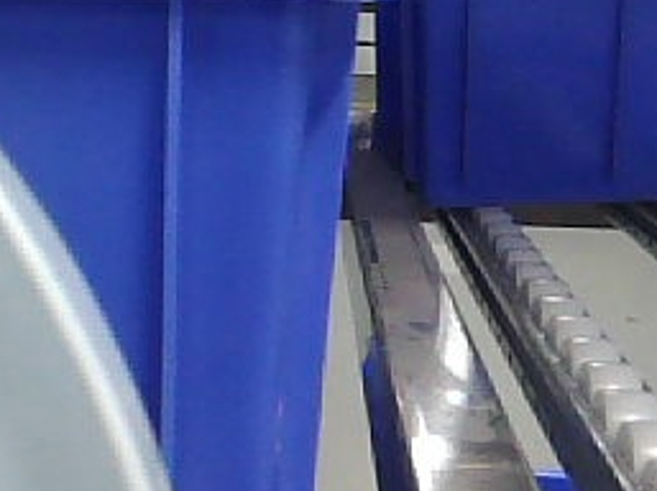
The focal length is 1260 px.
Determine whether the blue bin at column 134, row 177 is located at a distance greater than 39 centimeters from the camera. Write 1 for yes and 0 for no.
0

what depth is point column 236, row 1 at
(in cm)
approximately 24.1 centimeters

distance from camera to point column 226, row 157, in cm?
approximately 25.8 centimeters

How far does the blue bin at column 134, row 177 sit from point column 226, row 157, in cm?
approximately 1.9 centimeters

